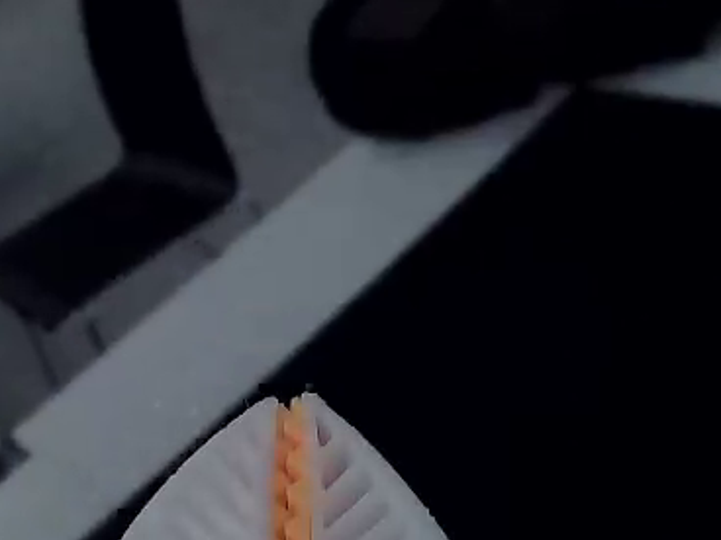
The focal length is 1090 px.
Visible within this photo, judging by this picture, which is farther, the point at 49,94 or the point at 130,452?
the point at 49,94

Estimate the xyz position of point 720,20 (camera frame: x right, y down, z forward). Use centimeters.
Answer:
(36.3, -24.5, 99.5)

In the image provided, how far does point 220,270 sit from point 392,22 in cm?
26.9

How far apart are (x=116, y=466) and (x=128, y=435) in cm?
3.4

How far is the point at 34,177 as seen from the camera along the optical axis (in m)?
4.13

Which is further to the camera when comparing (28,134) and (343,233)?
(28,134)

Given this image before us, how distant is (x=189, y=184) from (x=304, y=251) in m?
1.18

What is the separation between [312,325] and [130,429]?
161mm

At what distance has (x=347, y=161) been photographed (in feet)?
3.41

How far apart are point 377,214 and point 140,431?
28.4 cm

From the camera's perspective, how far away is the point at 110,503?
0.73m

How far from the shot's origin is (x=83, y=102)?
15.022ft

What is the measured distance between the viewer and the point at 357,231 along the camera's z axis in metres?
0.93

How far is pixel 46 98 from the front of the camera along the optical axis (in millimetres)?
4822

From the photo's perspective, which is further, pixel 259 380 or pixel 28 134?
pixel 28 134

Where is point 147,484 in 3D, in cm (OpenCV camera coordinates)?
(-14.7, 15.1, 73.7)

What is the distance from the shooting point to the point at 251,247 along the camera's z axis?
3.188ft

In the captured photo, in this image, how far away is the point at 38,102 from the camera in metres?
4.80

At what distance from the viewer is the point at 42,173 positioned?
4.12 metres

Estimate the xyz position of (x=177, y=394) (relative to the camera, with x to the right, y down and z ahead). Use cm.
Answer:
(-14.0, 9.6, 82.2)

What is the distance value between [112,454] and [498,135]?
1.469 feet
